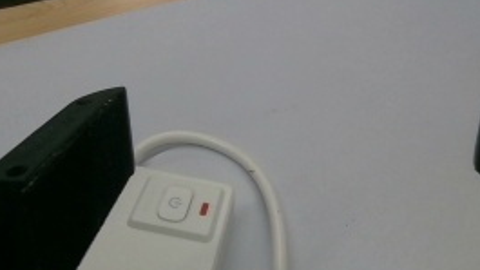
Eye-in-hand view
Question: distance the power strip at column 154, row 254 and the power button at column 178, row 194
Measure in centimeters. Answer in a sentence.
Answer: The 3D distance between the power strip at column 154, row 254 and the power button at column 178, row 194 comes to 3 centimeters.

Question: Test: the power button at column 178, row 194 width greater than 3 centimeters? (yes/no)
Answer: no

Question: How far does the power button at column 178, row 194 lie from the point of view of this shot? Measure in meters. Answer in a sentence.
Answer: The distance between the lens and the power button at column 178, row 194 is 0.19 meters.

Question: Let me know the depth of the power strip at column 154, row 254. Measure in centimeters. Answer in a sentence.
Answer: The power strip at column 154, row 254 sits 16 centimeters from the camera.

